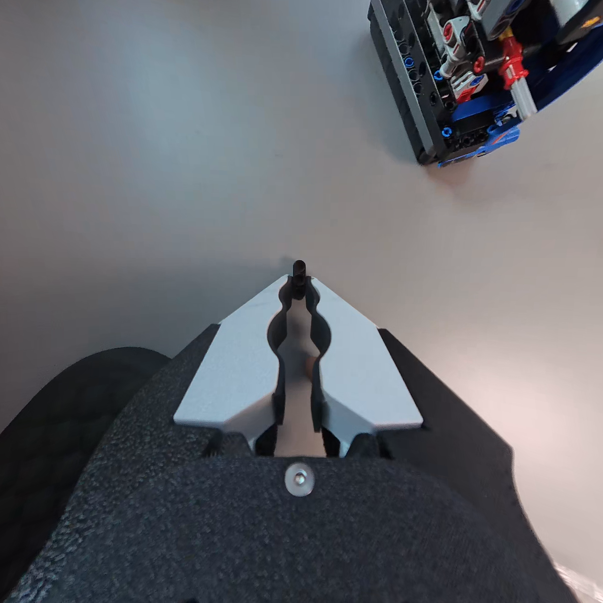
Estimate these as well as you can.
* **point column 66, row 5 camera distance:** 0.16m
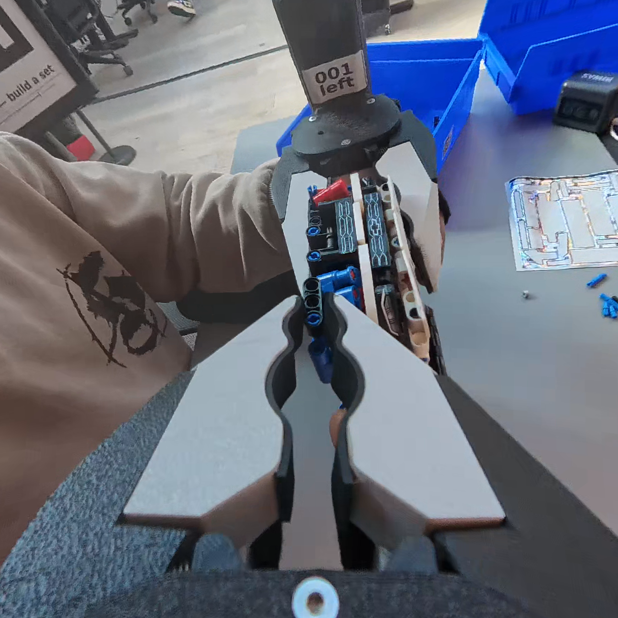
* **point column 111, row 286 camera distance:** 0.42m
